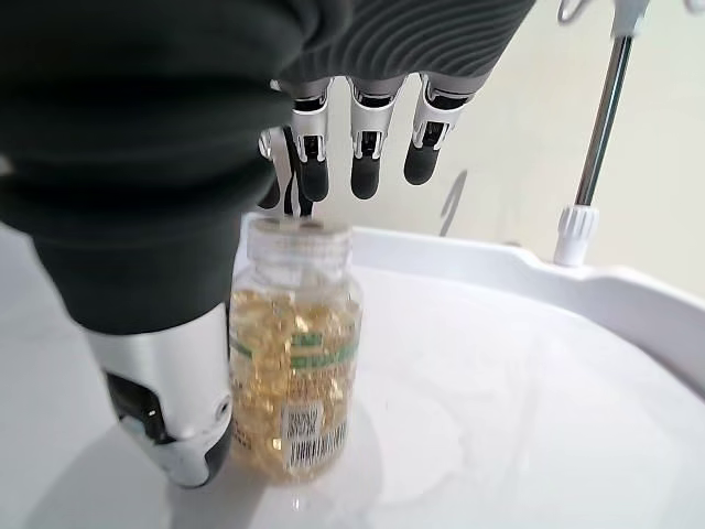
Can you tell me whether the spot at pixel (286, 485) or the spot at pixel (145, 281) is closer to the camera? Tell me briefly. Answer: Going with the spot at pixel (145, 281).
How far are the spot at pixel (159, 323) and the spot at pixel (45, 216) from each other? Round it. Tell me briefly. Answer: It's about 2 centimeters.
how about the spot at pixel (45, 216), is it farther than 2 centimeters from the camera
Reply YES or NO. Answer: YES.
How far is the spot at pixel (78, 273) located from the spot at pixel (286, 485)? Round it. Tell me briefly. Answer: I get 12 centimeters.
